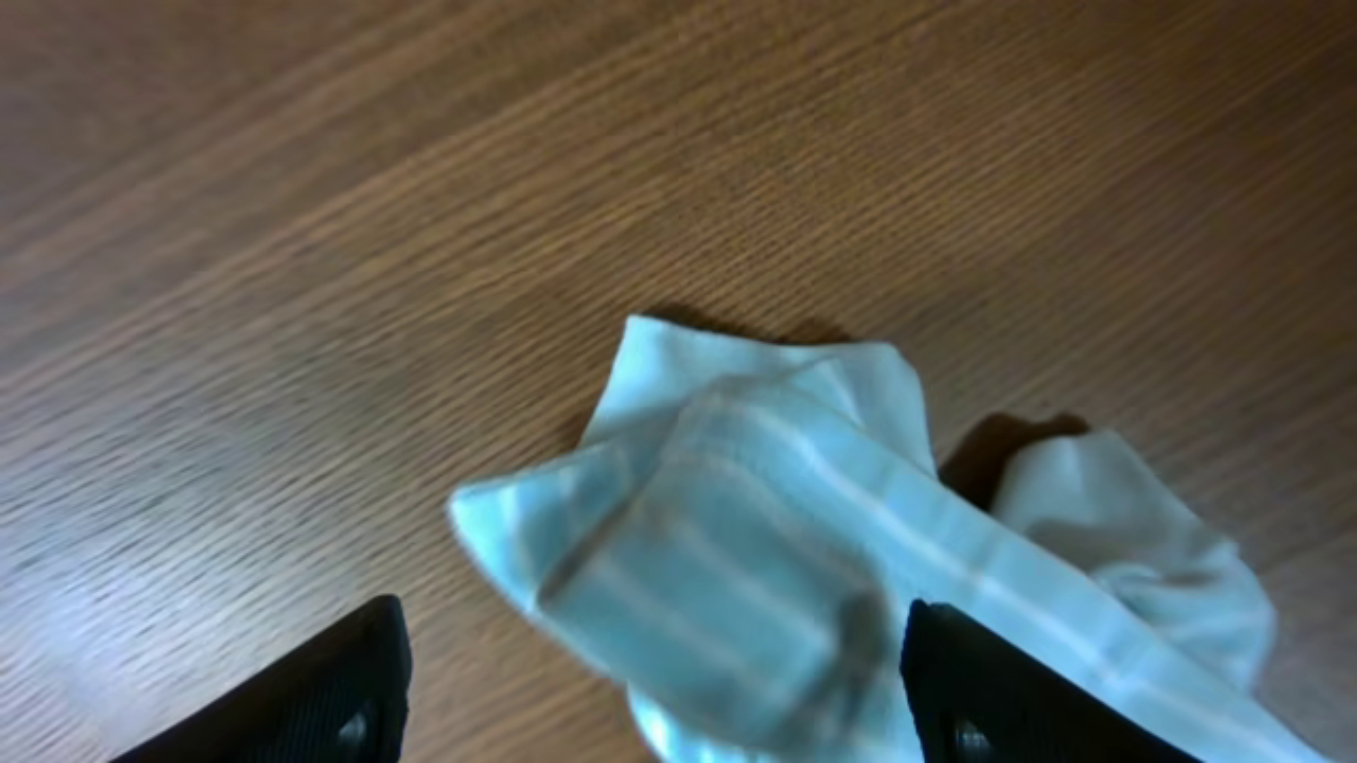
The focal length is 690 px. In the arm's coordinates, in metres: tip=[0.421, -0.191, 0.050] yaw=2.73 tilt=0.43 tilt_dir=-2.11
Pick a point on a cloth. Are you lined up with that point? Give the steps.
Cloth: at (724, 547)
Where the gripper would land: (666, 598)
Gap right in the image ~ 0.010 m
Gap up in the image ~ 0.008 m
Image right, in the arm's axes = (cos(yaw), sin(yaw)) = (cos(2.73), sin(2.73)) = (-0.916, 0.400)
Image up, in the arm's axes = (-sin(yaw), cos(yaw)) = (-0.400, -0.916)
Move = gap right * image right + gap up * image up = 0.010 * (-0.916, 0.400) + 0.008 * (-0.400, -0.916) = (-0.012, -0.003) m
New position = tip + move = (0.421, -0.191) + (-0.012, -0.003) = (0.409, -0.194) m
Length of the move = sqrt((-0.012)**2 + (-0.003)**2) = 0.012 m
Lined up (within 0.02 m)? 0.012 < 0.02, so yes
